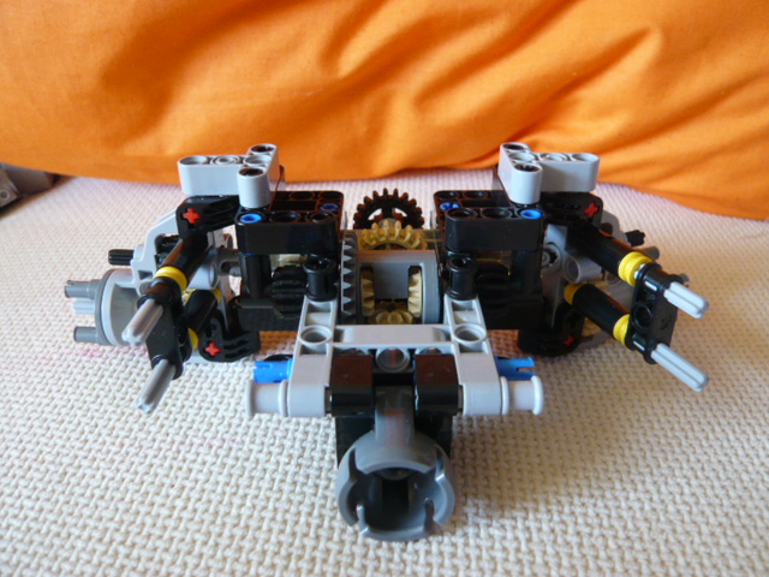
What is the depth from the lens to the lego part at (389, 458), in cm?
12.1
